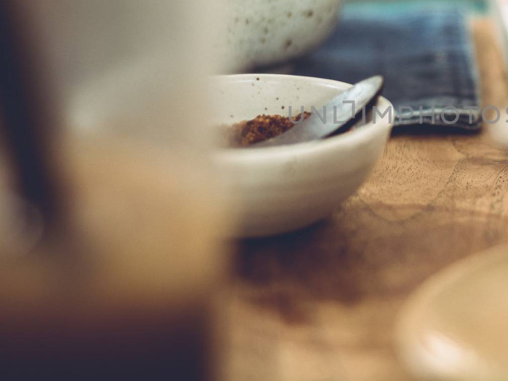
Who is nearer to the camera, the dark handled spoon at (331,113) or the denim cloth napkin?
The dark handled spoon.
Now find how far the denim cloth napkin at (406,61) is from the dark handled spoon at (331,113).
6.4 inches.
